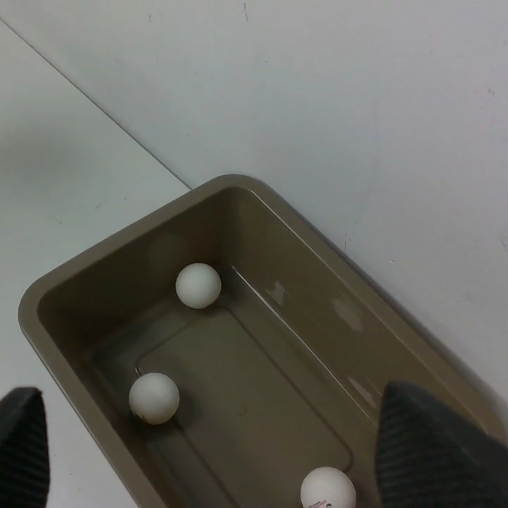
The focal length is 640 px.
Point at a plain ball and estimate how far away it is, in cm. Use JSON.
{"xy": [197, 286], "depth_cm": 55.1}
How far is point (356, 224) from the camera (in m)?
0.483
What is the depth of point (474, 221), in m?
0.393
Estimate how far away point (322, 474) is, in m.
0.473
